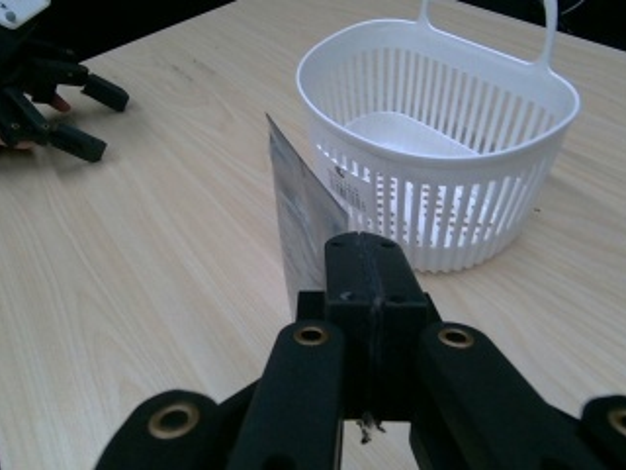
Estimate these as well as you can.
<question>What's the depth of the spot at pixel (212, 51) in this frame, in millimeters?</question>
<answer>Its depth is about 521 mm.</answer>
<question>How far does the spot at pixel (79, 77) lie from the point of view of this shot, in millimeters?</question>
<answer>Approximately 416 mm.</answer>
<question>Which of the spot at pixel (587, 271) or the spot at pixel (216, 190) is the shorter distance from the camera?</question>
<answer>The spot at pixel (587, 271), I think.</answer>
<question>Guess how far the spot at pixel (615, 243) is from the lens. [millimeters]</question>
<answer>Somewhere near 273 mm.</answer>
